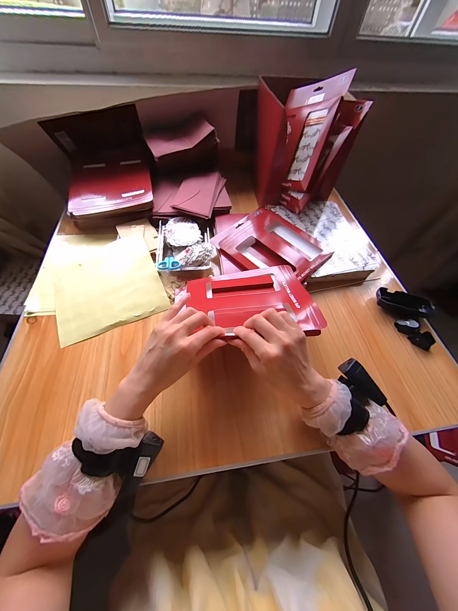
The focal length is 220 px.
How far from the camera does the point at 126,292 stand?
0.459 m

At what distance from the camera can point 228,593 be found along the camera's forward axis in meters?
0.287

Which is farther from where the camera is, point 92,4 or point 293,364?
point 92,4

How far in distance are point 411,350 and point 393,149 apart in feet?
4.496

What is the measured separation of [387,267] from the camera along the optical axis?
563 mm

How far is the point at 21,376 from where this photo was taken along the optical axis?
0.384 meters

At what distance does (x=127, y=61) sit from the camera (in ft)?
1.866

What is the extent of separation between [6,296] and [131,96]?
72.6 centimetres

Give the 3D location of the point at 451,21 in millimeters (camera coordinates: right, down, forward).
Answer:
(802, -1023, 797)

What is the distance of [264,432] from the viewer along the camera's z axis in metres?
0.357

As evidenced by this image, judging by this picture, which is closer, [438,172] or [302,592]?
[302,592]

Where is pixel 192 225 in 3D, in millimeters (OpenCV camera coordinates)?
(-90, -201, 554)

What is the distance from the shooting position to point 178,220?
56.4 centimetres

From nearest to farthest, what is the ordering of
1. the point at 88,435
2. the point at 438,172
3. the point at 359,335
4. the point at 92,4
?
the point at 88,435, the point at 359,335, the point at 92,4, the point at 438,172

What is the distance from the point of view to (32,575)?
0.231 m

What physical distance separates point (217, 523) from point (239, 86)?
1.016 metres

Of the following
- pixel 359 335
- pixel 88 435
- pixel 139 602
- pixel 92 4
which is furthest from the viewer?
pixel 92 4

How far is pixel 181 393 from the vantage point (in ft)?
1.248

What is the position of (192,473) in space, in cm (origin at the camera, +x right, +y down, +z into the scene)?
(-5.3, 24.6, 32.3)

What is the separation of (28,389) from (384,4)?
1842mm

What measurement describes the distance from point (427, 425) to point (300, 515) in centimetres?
28.1

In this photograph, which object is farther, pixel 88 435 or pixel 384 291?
pixel 384 291

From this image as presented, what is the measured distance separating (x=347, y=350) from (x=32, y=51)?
1.038 meters
